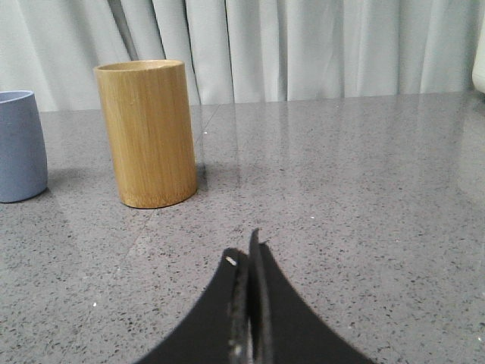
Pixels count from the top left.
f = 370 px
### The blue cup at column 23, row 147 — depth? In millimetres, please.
About 377 mm.

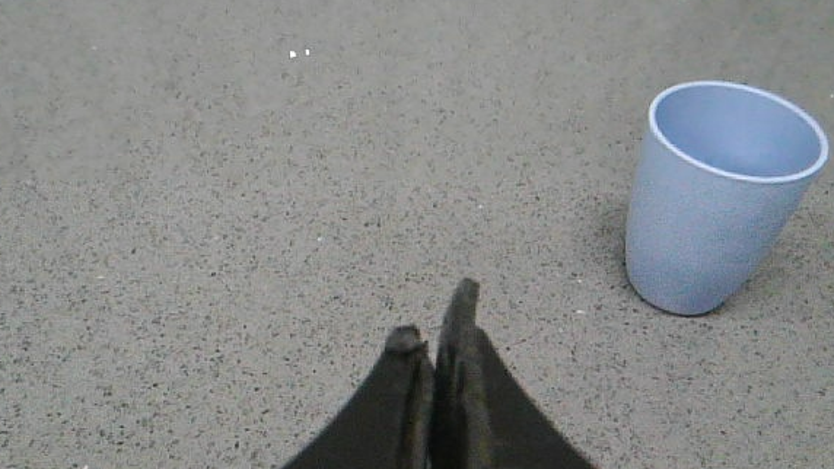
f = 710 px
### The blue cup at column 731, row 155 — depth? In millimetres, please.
About 372 mm.

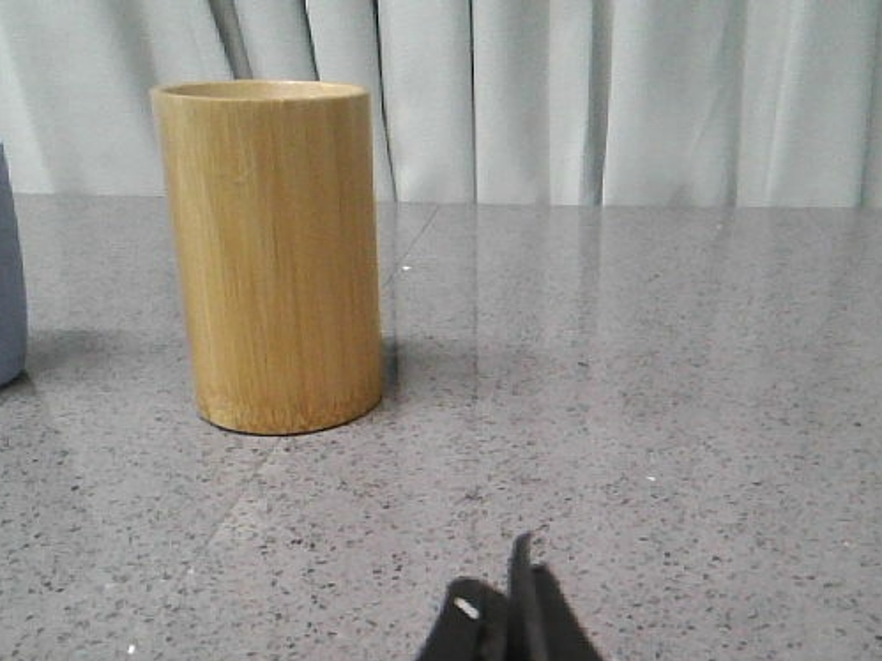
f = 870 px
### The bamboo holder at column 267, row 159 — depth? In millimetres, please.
About 310 mm.

